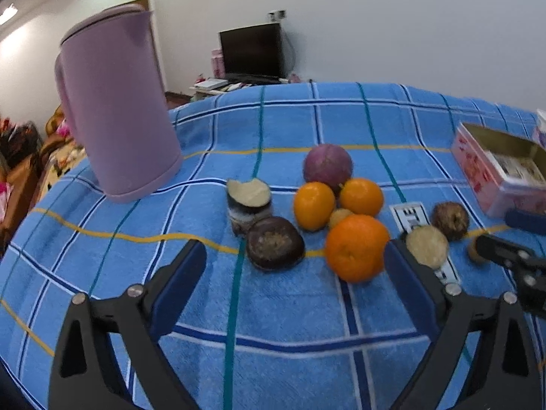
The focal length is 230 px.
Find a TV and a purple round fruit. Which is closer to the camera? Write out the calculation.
TV: at (251, 50), depth ≈ 165.5 cm
Purple round fruit: at (329, 164), depth ≈ 20.3 cm
Comparison: 20.3 < 165.5
Closer: purple round fruit
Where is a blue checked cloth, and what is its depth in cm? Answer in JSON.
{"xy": [318, 341], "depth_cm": 11.5}
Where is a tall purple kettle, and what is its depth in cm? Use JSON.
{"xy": [109, 86], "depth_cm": 17.1}
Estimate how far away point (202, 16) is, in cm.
204.1
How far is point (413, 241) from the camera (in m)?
0.137
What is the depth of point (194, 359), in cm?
10.0
